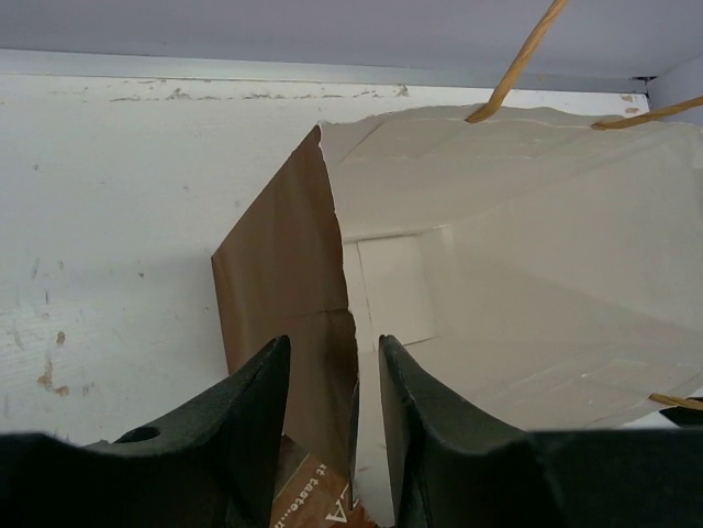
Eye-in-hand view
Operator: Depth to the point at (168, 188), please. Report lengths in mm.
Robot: 355 millimetres.
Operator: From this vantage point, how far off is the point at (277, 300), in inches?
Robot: 7.4 inches.
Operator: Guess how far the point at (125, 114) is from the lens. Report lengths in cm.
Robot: 34.9 centimetres.
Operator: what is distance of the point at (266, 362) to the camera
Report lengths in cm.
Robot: 12.0 centimetres.
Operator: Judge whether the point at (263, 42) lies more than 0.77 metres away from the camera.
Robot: Nope.
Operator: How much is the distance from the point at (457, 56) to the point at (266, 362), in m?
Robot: 0.474 metres.
